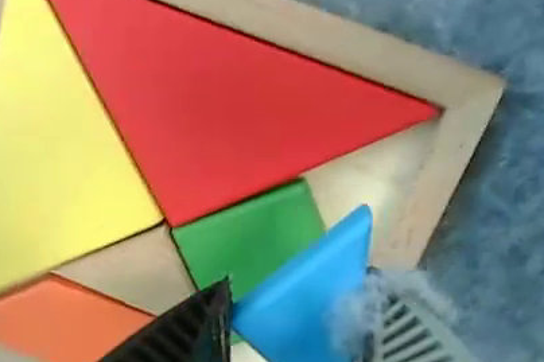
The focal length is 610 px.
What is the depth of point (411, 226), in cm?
14.6
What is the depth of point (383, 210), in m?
0.15
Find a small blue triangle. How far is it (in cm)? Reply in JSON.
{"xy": [310, 308], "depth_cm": 12.4}
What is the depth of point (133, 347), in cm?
10.5
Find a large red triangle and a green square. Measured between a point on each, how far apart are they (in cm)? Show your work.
Large red triangle: pixel (229, 105), depth ≈ 14.0 cm
Green square: pixel (255, 238), depth ≈ 15.2 cm
Offset across the image ≈ 3.2 cm
Depth offset = 15.2 - 14.0 = 1.2 cm
Straight-line distance = sqrt(offset across the image^2 + depth offset^2) = sqrt(3.2^2 + 1.2^2) = 3.4 cm
